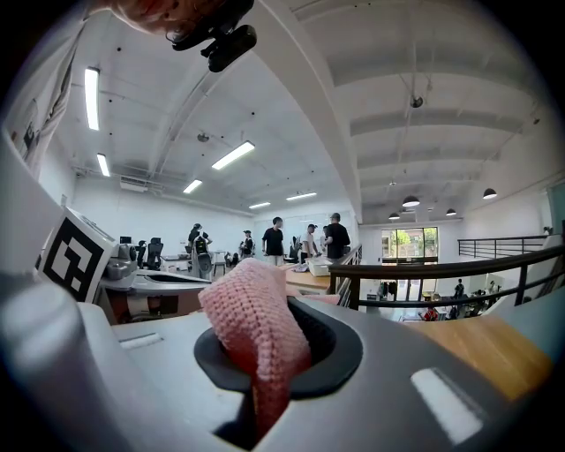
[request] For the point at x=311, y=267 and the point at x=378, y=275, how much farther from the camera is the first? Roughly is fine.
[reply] 1.0 m.
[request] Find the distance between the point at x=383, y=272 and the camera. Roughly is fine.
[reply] 0.7 m.
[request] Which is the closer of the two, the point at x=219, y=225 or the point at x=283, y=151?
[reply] The point at x=283, y=151.
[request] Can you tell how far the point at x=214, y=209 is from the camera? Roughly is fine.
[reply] 5.6 m.
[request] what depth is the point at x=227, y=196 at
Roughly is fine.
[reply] 6.0 m.
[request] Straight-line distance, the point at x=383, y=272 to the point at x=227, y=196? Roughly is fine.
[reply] 6.4 m.
